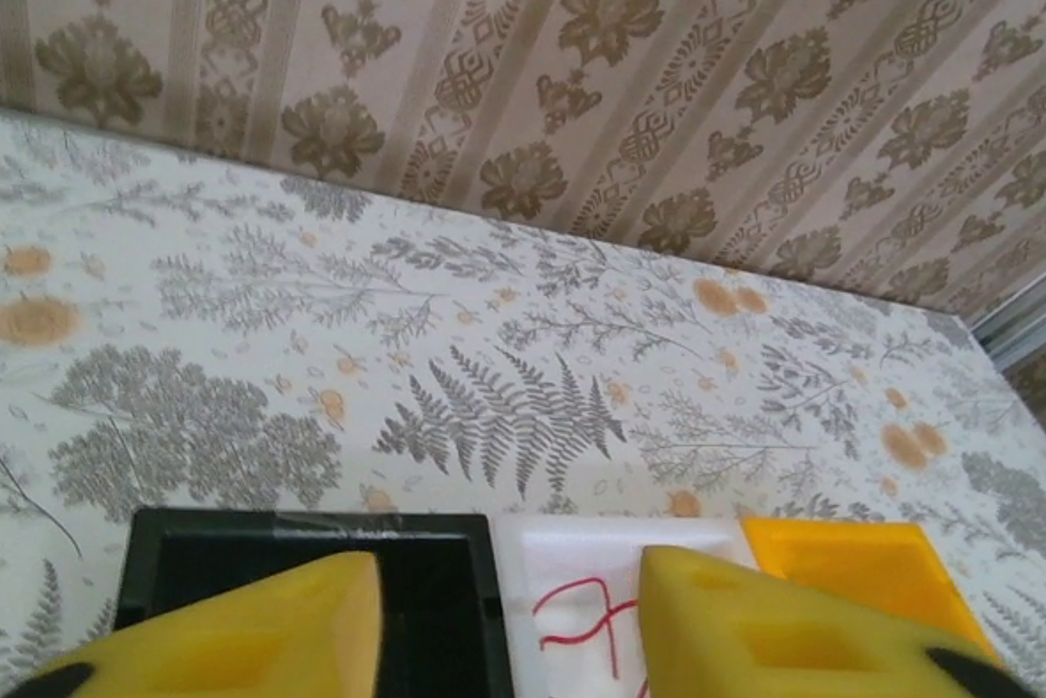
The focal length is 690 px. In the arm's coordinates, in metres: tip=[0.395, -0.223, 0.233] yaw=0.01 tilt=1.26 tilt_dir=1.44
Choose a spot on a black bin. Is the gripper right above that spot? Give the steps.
Black bin: pixel (301, 528)
Spot straight below the gripper: below the picture
Gap right in the picture ≈ -0.015 m
Gap up in the picture ≈ 0.072 m
Picture right, in the arm's axes = (cos(yaw), sin(yaw)) = (cos(0.01), sin(0.01)) = (1.000, 0.010)
Picture up, in the arm's axes = (-sin(yaw), cos(yaw)) = (-0.010, 1.000)
Move = gap right * picture right + gap up * picture up = -0.015 * (1.000, 0.010) + 0.072 * (-0.010, 1.000) = (-0.016, 0.072) m
Target = tip + move = (0.395, -0.223) + (-0.016, 0.072) = (0.379, -0.151) m
Length of the move = sqrt((-0.016)^2 + 0.072^2) = 0.074 m
Lined up (within 0.02 m)? 0.074 >= 0.02, so no
